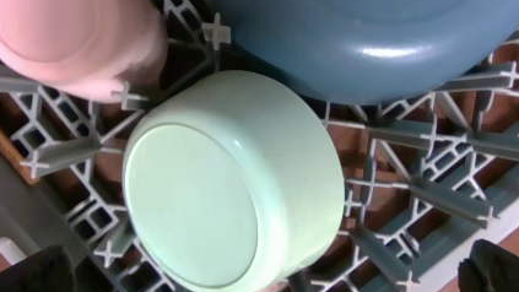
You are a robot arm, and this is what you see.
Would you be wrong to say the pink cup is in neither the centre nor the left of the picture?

Yes

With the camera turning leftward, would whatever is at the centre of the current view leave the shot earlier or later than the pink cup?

Earlier

